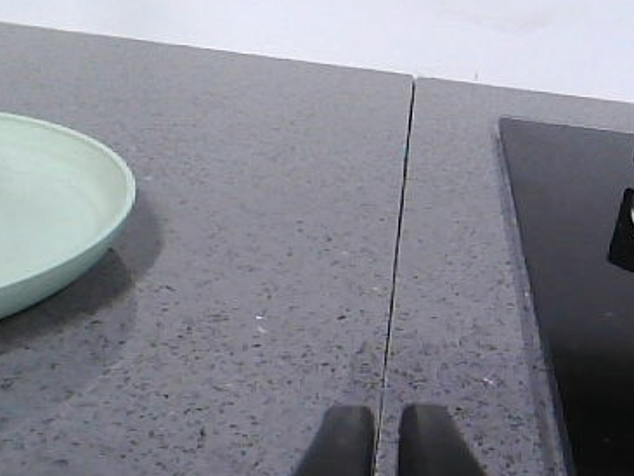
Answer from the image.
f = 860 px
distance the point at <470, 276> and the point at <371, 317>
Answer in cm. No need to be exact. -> Straight line: 6 centimetres.
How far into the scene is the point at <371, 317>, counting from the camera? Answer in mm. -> The camera is 333 millimetres from the point at <371, 317>.
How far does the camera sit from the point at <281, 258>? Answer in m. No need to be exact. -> Looks like 0.37 metres.
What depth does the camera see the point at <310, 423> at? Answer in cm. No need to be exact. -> Roughly 27 centimetres from the viewpoint.
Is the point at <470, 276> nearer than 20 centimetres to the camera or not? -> no
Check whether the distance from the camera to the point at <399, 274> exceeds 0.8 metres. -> no
